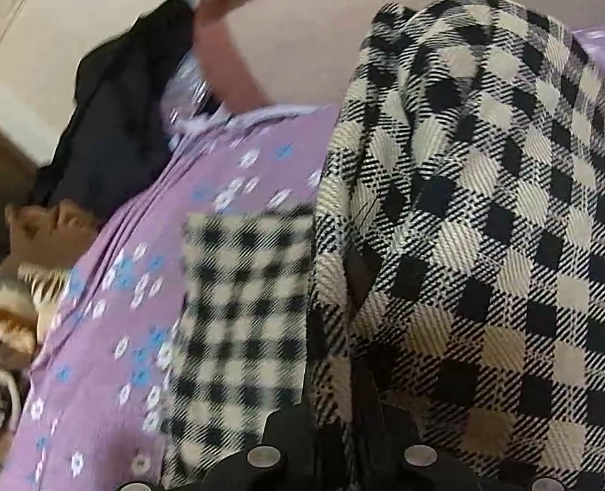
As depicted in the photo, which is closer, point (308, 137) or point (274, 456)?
point (274, 456)

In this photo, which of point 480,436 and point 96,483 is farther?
point 96,483

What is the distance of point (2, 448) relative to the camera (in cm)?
41.9

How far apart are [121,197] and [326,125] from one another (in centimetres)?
32.2

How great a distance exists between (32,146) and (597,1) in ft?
4.566

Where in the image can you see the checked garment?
(487, 220)

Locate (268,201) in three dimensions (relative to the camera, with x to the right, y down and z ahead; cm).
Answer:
(-3.3, -4.3, 40.0)

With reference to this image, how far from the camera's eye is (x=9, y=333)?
49.4cm

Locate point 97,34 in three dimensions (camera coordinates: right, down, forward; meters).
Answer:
(-0.483, -0.492, 0.794)

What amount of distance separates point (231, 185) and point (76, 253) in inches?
11.90

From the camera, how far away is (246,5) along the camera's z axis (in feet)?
1.443

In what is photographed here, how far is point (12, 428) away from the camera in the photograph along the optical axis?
43.0 cm

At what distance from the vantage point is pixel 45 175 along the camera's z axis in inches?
27.91

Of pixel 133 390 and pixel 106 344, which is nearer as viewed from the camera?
pixel 133 390

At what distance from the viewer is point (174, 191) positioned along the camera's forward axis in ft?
1.745

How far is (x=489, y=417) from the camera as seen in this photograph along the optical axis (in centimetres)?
10.9

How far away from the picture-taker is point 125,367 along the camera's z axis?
1.208ft

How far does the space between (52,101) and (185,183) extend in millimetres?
797
